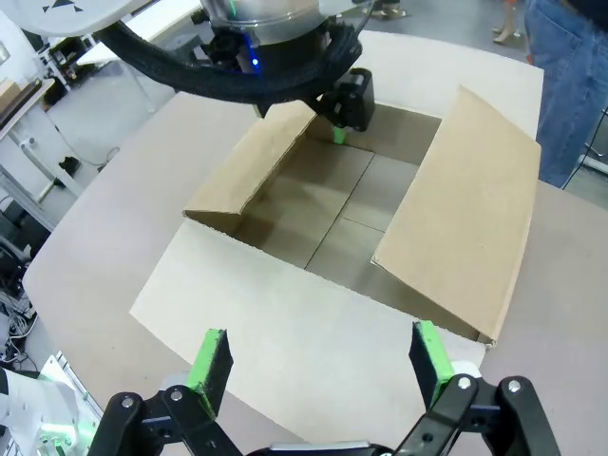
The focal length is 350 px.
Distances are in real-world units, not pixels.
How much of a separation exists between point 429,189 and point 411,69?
21.8cm

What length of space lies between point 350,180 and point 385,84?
5.78 inches

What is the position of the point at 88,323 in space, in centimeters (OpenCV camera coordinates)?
(-35.8, 14.4, 50.5)

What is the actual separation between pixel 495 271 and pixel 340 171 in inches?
12.03

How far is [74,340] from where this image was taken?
49.2 cm

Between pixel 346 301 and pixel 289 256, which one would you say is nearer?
pixel 346 301

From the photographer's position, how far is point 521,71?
0.329m

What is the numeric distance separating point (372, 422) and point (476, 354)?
0.301 ft

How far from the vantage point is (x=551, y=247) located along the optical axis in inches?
12.93

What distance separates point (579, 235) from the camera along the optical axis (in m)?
0.319

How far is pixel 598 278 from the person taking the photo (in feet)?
0.930

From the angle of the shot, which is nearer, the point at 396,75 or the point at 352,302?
the point at 352,302

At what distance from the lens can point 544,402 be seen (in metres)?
0.249

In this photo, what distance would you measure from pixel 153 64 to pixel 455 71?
0.365 meters

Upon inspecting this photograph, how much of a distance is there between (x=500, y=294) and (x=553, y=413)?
156 millimetres

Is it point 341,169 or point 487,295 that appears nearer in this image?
point 487,295

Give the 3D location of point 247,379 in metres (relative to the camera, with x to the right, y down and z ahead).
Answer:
(-0.046, 0.125, 0.290)

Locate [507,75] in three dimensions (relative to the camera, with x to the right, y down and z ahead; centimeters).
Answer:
(25.5, -20.0, 33.7)

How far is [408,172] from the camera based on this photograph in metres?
0.462

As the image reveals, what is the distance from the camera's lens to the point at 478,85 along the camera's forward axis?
0.357 m

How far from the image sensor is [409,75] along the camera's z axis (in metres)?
0.407
